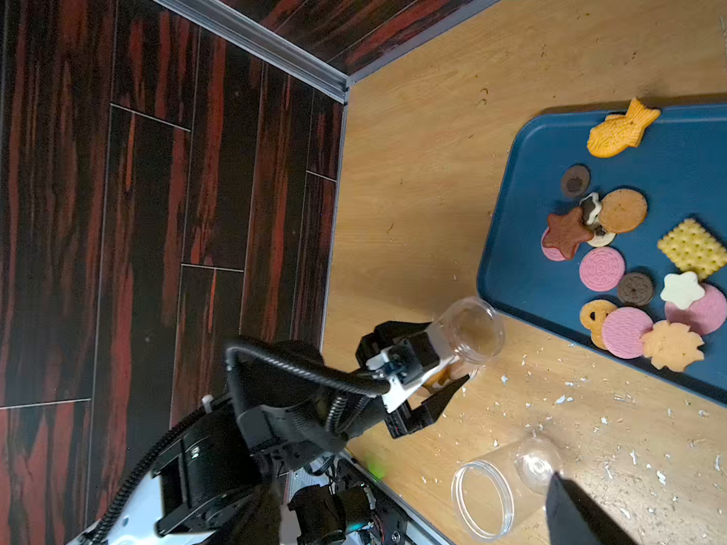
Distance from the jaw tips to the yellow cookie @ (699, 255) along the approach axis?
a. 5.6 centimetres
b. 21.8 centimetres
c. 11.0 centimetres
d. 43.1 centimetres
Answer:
b.
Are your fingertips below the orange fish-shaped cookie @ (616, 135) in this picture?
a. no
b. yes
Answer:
b.
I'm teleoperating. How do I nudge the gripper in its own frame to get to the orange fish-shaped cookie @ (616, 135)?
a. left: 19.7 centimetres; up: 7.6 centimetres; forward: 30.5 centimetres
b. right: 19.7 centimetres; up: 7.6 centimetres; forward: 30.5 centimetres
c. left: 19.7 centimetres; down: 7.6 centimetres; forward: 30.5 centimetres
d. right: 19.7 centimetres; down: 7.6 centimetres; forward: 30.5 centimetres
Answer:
b.
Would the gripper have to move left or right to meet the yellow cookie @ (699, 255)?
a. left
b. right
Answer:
b.
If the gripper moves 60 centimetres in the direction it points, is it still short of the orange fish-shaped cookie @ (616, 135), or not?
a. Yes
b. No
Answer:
b.
